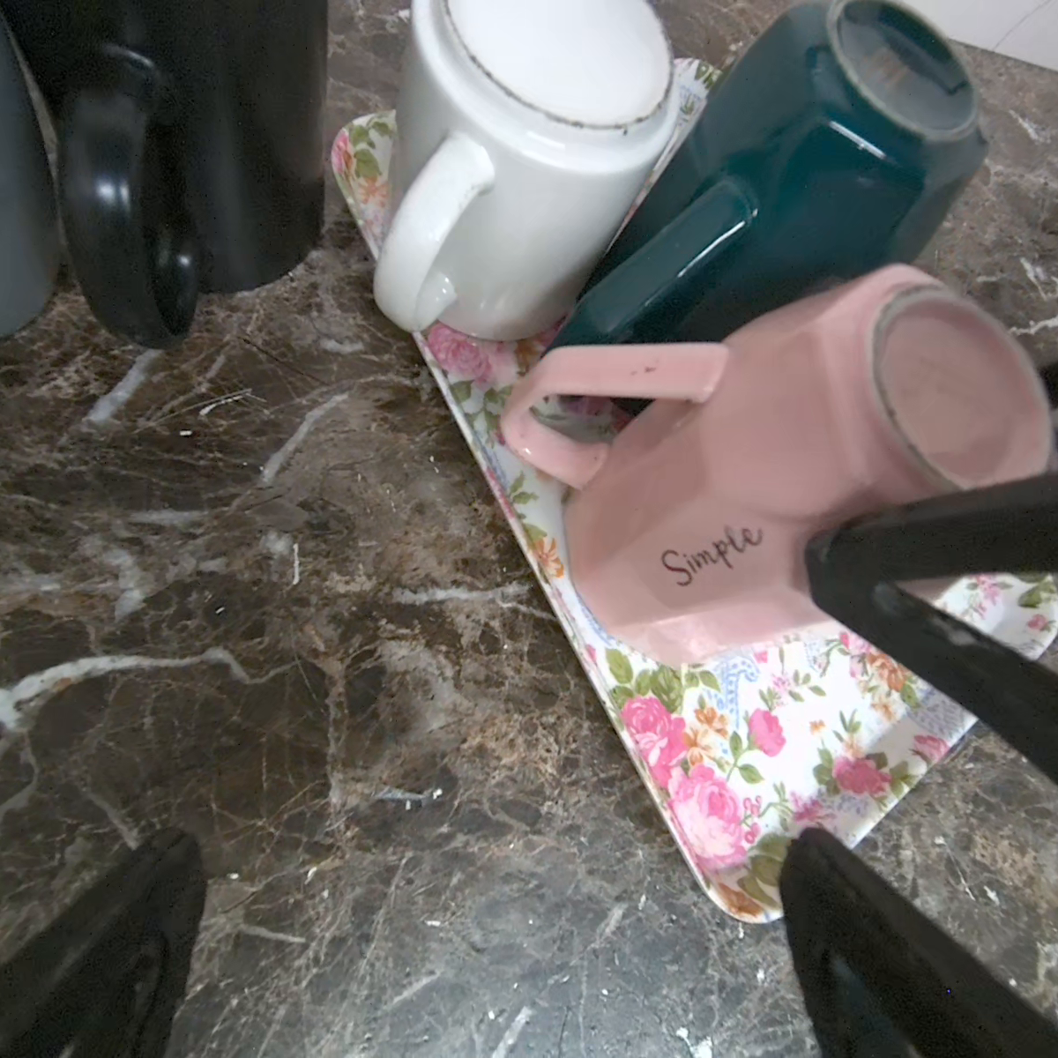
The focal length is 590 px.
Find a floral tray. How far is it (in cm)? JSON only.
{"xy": [776, 740], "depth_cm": 21.4}
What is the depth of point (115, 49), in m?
0.131
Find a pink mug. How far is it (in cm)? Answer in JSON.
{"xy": [870, 398], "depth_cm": 11.3}
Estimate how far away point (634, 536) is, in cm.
17.0
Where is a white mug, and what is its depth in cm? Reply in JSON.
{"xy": [535, 104], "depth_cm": 15.4}
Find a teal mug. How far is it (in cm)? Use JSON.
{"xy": [817, 174], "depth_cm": 14.4}
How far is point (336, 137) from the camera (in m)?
0.240
